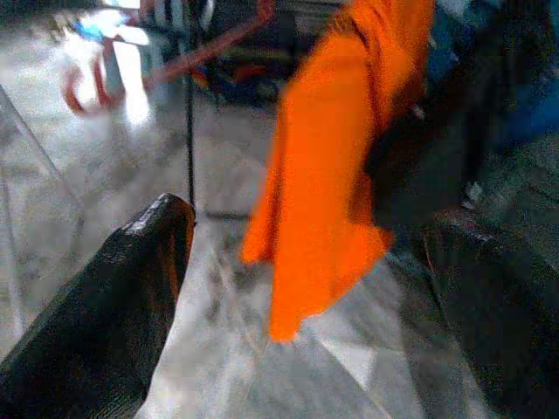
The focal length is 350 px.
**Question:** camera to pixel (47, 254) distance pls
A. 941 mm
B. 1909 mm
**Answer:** A

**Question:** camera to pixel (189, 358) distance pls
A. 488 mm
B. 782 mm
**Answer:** B

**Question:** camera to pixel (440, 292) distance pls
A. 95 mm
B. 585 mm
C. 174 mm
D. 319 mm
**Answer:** A

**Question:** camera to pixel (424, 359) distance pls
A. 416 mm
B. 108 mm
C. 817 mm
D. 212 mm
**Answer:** C

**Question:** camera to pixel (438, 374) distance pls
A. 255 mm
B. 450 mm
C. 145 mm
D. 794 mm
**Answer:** D

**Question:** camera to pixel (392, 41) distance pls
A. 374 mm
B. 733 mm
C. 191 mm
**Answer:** A

